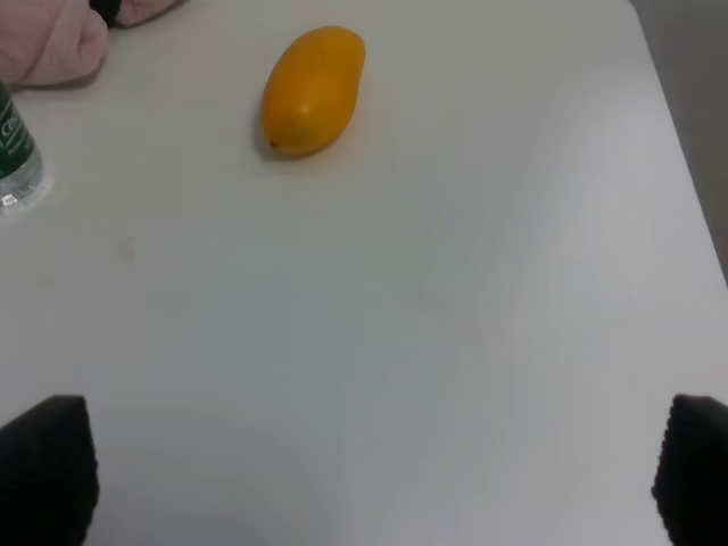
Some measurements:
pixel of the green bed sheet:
Not found.
depth to the orange mango (cm):
46.5
nearer of point x=625, y=480 and point x=297, y=174:
point x=625, y=480
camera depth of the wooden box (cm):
Can't see any wooden box.
distance from point x=258, y=487 to point x=689, y=249 (cm):
30.4
